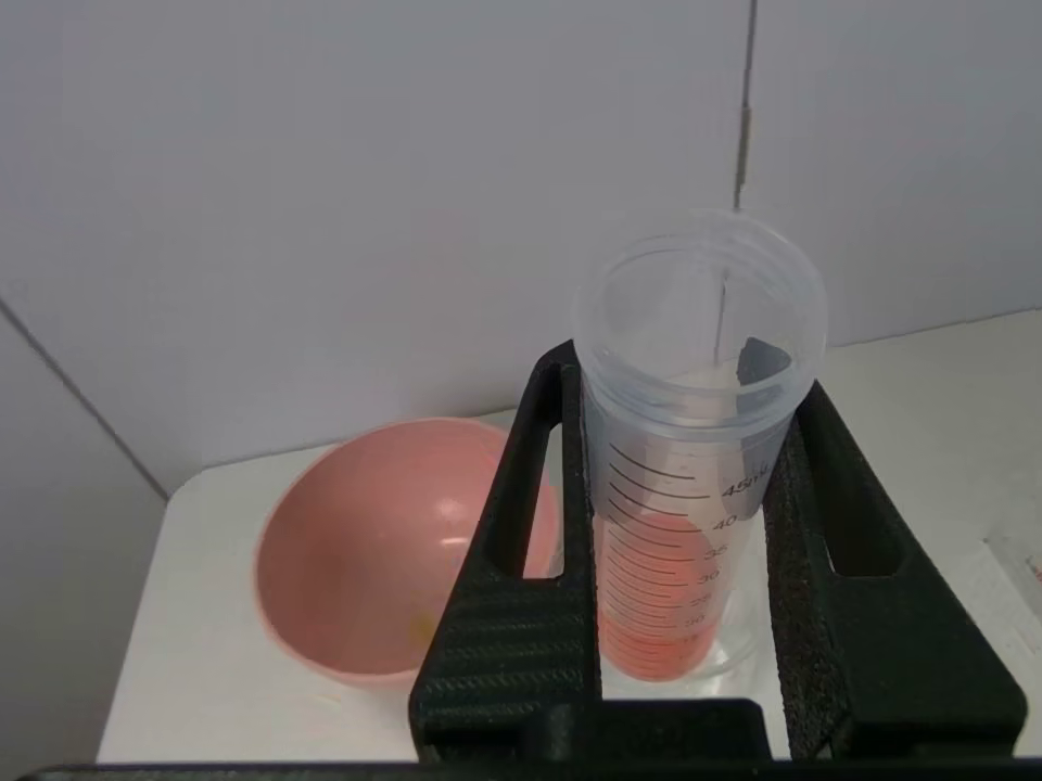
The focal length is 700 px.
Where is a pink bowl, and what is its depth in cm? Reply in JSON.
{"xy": [375, 516], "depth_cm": 40.8}
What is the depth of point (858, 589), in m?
0.076
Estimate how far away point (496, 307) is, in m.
0.438
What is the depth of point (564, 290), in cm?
44.1
